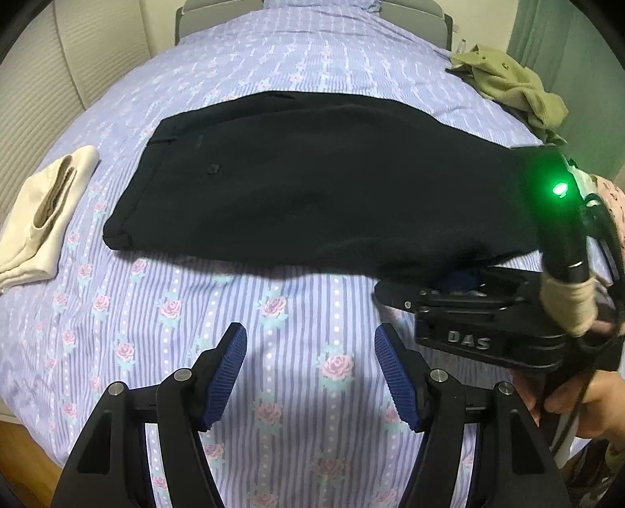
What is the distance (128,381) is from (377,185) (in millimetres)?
306

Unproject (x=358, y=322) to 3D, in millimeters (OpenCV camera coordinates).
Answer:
(36, 54, 185)

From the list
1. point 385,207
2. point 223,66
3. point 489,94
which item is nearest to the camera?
point 385,207

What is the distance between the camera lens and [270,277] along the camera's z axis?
0.203 meters

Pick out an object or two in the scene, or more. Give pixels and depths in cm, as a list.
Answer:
- black pants [313,184]: 23.0 cm
- bed [297,64]: 44.0 cm

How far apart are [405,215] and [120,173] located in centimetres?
38.6

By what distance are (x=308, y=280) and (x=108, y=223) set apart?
0.784 feet

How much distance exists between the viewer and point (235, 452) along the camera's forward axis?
0.135 m

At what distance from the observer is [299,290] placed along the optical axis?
19.7 cm

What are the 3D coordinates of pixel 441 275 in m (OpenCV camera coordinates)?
(0.111, 0.017, 0.191)

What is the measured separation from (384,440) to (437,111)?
0.517 m

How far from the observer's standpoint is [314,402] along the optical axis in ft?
0.517

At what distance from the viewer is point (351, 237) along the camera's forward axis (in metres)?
0.199

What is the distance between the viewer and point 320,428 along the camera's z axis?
0.484 feet

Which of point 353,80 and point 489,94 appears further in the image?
point 489,94

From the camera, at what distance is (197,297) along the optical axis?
0.636 feet

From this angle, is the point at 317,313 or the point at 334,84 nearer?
the point at 317,313

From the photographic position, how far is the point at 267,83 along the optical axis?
1.240 ft
